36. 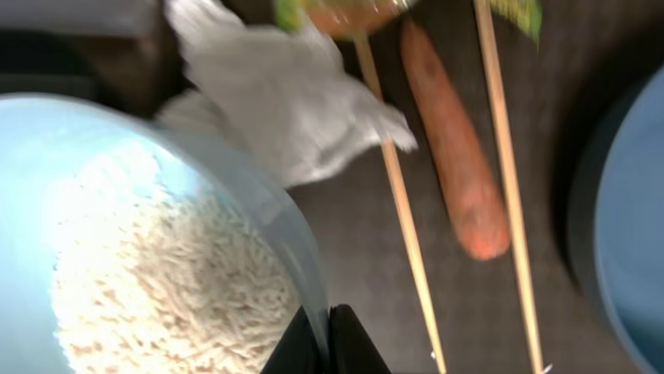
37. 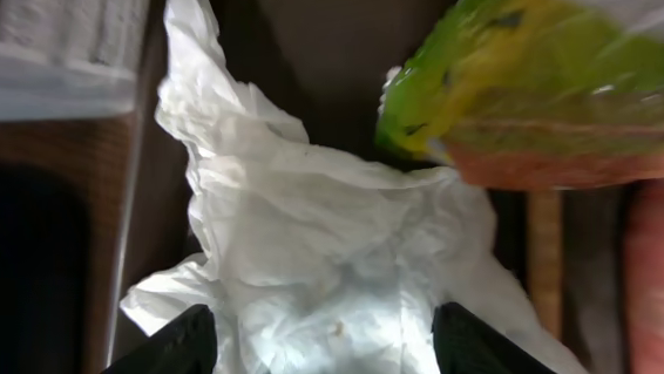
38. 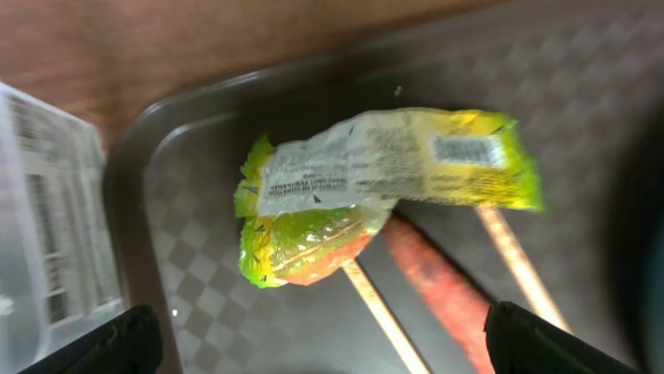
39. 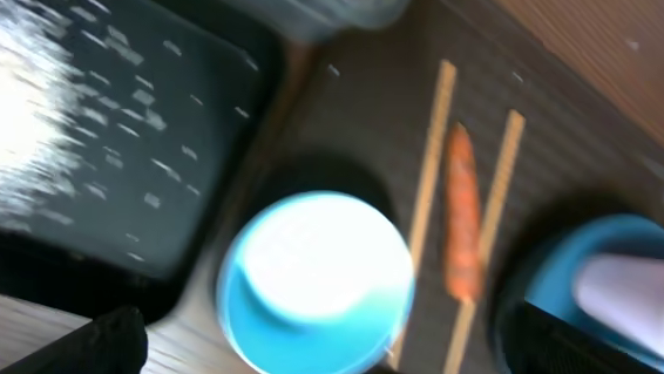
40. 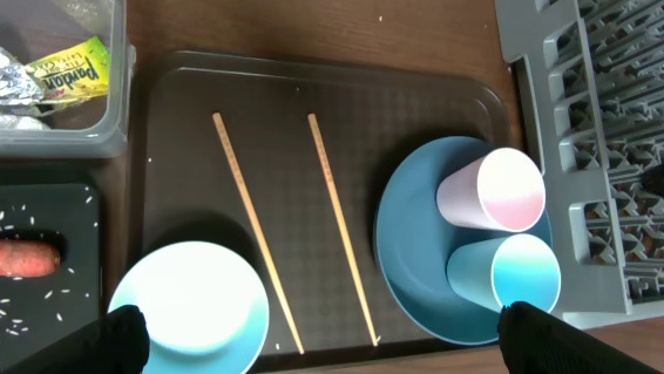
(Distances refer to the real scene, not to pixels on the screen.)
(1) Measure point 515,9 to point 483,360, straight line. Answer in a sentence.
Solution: It comes to 0.406m.
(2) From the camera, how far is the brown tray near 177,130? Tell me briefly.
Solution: Looks like 0.349m.
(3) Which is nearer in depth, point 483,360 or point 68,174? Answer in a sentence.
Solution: It looks like point 68,174 is nearer.
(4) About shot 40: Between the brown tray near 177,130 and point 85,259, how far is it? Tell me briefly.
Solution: Around 0.135m.
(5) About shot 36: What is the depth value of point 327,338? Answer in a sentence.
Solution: I'd say 0.080m.
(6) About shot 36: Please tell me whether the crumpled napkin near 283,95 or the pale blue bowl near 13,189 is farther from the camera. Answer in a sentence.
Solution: The crumpled napkin lies farther out.
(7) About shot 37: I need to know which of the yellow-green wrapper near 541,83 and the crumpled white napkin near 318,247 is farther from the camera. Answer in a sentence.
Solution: The more distant is the crumpled white napkin.
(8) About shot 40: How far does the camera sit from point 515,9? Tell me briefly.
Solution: Maybe 0.461m.
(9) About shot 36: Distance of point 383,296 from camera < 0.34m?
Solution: yes
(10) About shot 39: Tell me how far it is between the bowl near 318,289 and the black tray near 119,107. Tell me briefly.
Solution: approx 0.172m
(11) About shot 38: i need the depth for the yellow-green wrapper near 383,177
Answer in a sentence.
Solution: It's about 0.155m away.
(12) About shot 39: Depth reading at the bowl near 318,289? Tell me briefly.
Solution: Around 0.265m.
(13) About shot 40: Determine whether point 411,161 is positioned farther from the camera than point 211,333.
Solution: yes
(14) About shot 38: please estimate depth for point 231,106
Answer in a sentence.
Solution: Point 231,106 sits about 0.196m away.
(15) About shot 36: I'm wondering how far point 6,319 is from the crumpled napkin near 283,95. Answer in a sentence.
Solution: That's roughly 0.144m.
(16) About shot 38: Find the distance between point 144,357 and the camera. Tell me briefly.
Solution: Maybe 0.091m.
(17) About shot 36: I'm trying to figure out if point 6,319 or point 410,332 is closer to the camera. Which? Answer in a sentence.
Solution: Point 6,319 is closer.
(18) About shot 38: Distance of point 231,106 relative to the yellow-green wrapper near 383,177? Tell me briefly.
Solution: 0.091m
